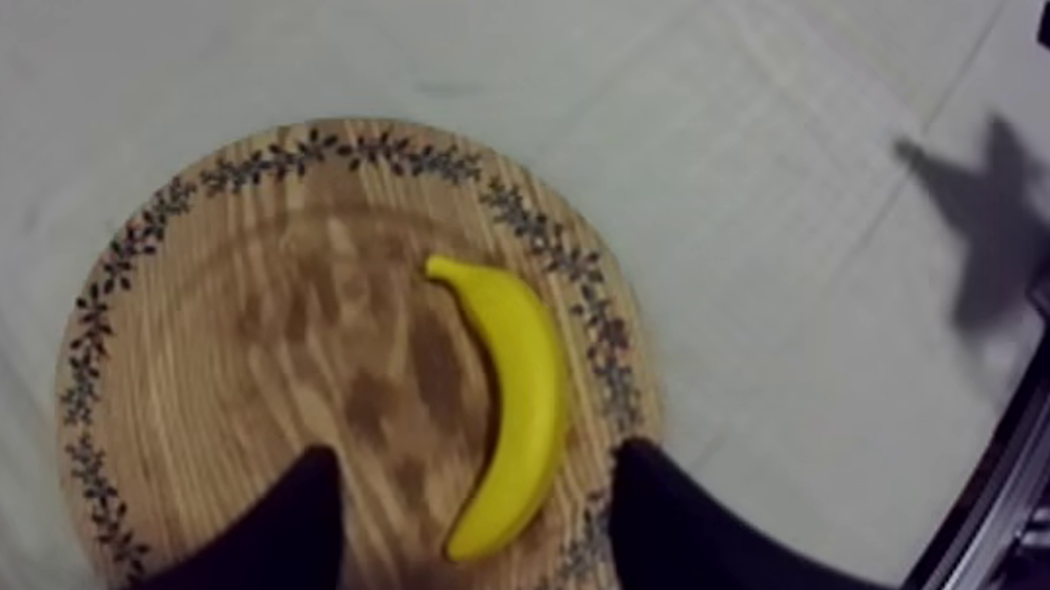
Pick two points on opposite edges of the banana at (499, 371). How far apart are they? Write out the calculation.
Physical size ≈ 14.1 cm
Edge pixels: (492, 268), (511, 541)
Size in pixels = √((511 − 492)² + (541 − 268)²) = 274 px
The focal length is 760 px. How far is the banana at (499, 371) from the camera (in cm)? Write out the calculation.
Distance = focal length × physical size / size in pixels = 760 × 14.1 / 274 = 39.1 cm
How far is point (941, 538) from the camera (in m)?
0.36
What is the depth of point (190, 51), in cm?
47.2
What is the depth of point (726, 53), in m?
0.46
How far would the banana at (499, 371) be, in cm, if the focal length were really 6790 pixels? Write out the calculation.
Distance = focal length × physical size / size in pixels = 6790 × 14.1 / 274 = 349.4 cm
